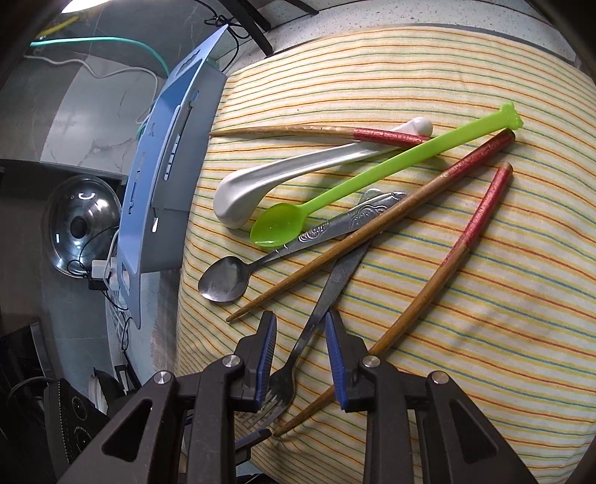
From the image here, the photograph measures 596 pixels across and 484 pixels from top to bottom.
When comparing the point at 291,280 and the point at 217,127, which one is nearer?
the point at 291,280

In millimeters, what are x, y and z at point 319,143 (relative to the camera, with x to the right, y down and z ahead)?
(12, -72, 131)

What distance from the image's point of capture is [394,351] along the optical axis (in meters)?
0.099

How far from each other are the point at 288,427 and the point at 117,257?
352 millimetres

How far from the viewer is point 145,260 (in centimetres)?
19.1

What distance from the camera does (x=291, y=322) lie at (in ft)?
0.448

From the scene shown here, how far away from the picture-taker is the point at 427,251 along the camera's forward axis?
9.4cm

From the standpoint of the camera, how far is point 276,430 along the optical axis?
134mm

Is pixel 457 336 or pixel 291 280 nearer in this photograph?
pixel 457 336

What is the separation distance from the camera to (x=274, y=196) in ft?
0.494

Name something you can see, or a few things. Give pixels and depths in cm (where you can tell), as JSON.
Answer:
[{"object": "steel pot lid", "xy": [80, 231]}, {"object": "green plastic spoon", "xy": [358, 186], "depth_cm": 10.5}, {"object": "white ceramic spoon", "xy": [283, 179], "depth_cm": 12.2}]

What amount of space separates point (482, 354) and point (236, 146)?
0.735 feet

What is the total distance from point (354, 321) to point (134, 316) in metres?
0.242

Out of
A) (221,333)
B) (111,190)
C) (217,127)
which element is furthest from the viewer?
(111,190)

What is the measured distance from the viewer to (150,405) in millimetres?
52

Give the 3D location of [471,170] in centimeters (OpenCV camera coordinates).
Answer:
(8.0, -4.1, 7.9)

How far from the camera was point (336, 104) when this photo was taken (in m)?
0.124

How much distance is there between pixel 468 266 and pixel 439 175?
43 mm
